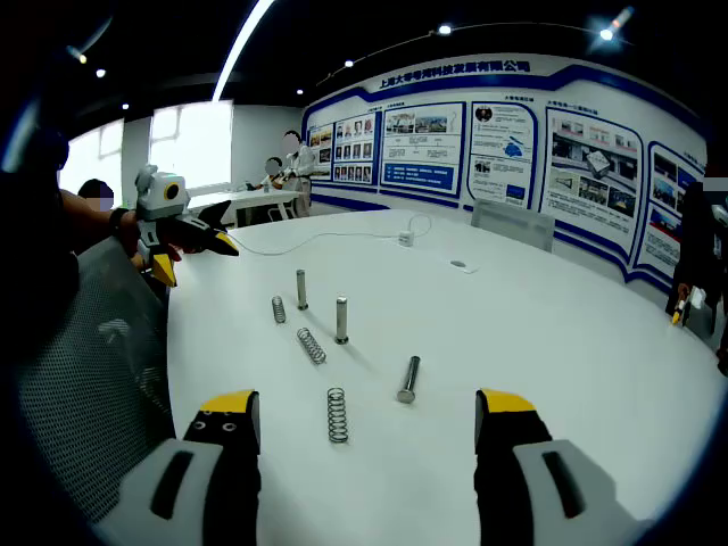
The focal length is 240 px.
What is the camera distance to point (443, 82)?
1830 millimetres

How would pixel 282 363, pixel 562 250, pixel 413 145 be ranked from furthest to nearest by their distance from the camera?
1. pixel 413 145
2. pixel 562 250
3. pixel 282 363

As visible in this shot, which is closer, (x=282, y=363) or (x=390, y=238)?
(x=282, y=363)

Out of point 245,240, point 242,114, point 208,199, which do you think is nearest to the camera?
point 245,240

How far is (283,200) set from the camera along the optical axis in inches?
85.33

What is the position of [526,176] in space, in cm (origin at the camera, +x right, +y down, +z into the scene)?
(139.2, -92.4, 163.9)

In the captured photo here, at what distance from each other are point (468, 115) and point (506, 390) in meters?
2.525

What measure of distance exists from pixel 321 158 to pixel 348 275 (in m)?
4.181

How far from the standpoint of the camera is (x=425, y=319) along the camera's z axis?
0.336 m

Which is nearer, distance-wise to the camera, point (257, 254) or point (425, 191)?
point (257, 254)

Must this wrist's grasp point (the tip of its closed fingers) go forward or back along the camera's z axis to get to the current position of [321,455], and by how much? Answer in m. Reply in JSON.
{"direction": "forward", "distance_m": 0.023}

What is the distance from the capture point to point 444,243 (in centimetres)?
72.4

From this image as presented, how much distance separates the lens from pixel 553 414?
0.169m

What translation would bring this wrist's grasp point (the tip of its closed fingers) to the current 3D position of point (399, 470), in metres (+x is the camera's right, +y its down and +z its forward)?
(0.020, 0.082, 0.014)

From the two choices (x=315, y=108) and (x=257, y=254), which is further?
(x=315, y=108)

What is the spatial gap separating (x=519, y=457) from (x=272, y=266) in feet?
1.663

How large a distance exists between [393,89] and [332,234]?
9.314ft

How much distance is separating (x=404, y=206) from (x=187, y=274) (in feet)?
8.945

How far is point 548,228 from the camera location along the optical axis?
89.6 cm

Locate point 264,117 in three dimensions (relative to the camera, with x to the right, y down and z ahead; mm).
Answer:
(-2031, -3189, 3550)

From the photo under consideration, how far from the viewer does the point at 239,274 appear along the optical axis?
1.429 ft

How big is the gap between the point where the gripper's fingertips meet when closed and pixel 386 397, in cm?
9.8

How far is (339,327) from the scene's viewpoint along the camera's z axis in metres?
0.271

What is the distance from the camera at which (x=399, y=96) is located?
2.298 meters

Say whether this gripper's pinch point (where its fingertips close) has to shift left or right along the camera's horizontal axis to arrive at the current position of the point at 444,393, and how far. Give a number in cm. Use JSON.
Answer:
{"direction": "right", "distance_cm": 7.2}

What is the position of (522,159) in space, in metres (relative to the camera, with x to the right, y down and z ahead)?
(1.363, -1.076, 1.600)

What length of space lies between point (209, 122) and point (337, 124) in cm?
241.9
